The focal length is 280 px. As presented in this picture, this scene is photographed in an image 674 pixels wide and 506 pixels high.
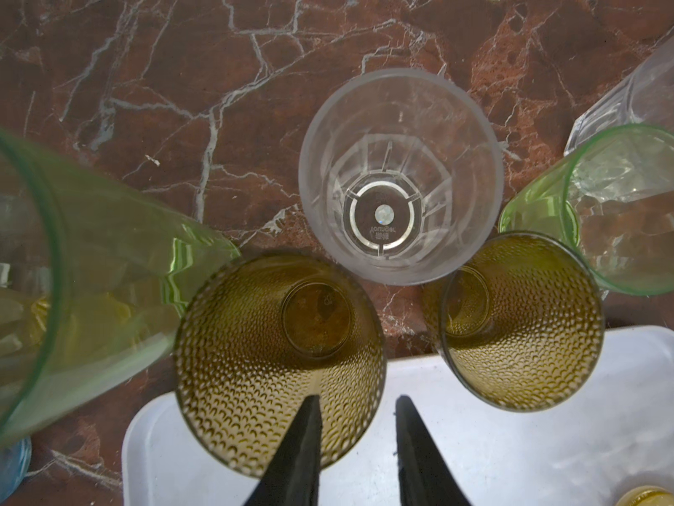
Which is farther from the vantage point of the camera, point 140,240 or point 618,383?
point 618,383

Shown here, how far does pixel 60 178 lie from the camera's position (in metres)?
0.076

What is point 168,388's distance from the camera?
0.206 metres

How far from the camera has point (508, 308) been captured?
17.0 cm

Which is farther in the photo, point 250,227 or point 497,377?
point 250,227

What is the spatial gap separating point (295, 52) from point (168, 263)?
178 millimetres

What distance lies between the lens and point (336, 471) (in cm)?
19.2

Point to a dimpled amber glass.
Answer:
(266,360)

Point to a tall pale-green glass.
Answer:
(46,262)

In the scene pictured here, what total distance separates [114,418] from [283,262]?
0.616ft

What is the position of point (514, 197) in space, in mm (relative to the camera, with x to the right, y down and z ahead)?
(123, -36, 185)

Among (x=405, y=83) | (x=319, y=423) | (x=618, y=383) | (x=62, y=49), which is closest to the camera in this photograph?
(x=319, y=423)

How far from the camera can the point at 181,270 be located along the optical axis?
0.122 meters

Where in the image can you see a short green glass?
(641, 210)

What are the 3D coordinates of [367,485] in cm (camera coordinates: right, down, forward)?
(2.2, 14.6, 19.0)

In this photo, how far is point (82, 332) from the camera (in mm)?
74

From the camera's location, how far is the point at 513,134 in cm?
20.0

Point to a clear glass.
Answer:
[400, 175]

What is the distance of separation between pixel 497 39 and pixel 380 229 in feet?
0.538

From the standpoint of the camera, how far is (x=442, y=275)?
110mm

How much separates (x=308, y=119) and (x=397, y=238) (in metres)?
0.104
